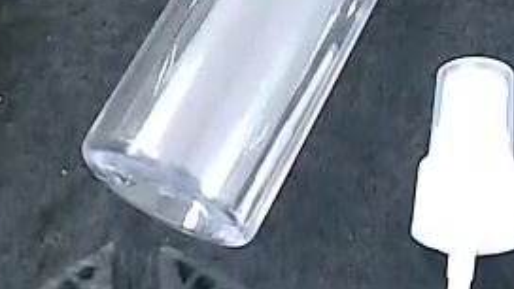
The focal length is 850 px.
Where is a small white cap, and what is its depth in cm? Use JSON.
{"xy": [469, 172], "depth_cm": 18.8}
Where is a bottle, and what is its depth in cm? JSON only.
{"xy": [197, 138], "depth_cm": 17.8}
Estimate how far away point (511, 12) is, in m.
0.216
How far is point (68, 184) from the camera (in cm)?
21.0
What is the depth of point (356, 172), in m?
0.204
